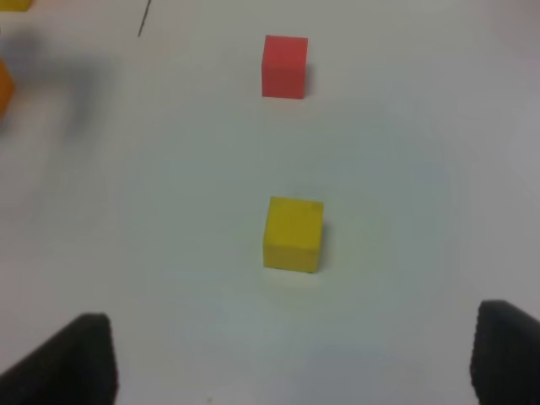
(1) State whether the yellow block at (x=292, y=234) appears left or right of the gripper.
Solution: right
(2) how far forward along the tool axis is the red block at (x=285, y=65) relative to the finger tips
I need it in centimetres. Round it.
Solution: 38
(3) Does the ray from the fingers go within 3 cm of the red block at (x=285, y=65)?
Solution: yes
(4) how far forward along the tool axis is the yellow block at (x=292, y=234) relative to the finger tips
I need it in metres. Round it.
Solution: 0.23
